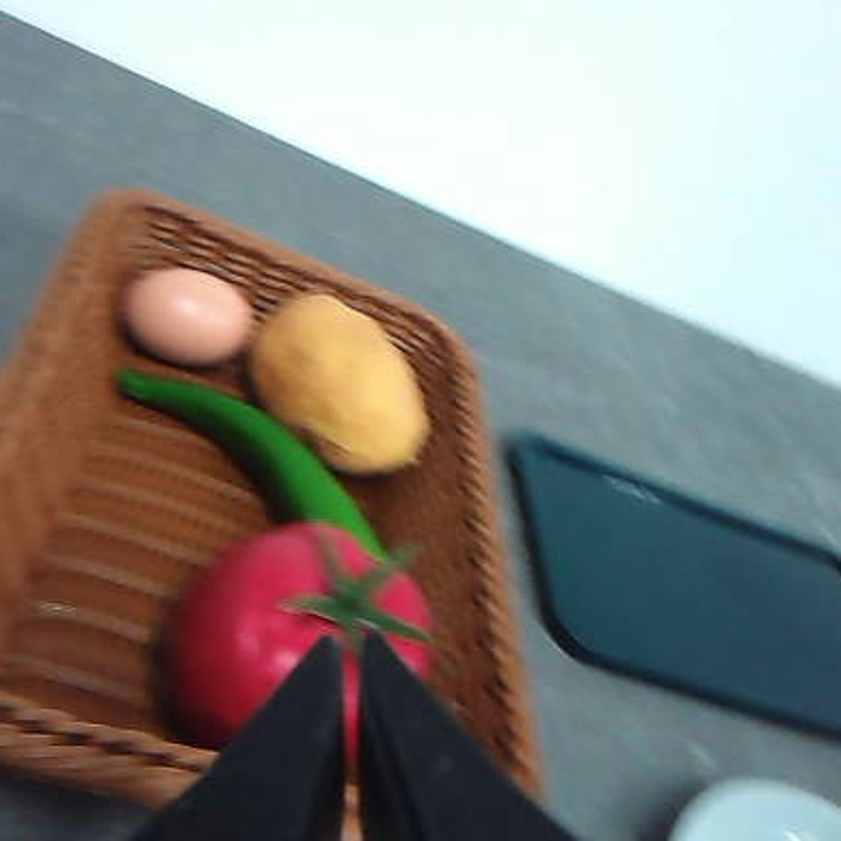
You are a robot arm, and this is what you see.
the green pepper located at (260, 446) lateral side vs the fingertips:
left
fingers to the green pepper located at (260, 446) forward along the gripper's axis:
0.272 m
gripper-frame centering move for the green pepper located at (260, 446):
0.039 m to the left, then 0.079 m down
